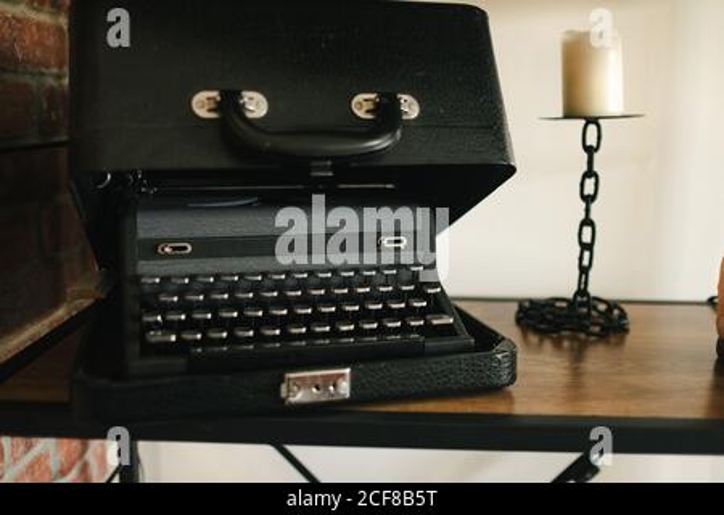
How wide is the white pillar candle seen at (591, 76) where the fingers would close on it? around 52 mm
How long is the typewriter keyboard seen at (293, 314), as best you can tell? around 242 mm
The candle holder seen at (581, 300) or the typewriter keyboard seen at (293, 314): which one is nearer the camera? the typewriter keyboard
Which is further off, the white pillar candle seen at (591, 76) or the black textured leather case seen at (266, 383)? the white pillar candle
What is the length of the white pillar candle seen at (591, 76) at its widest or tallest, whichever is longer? around 76 mm
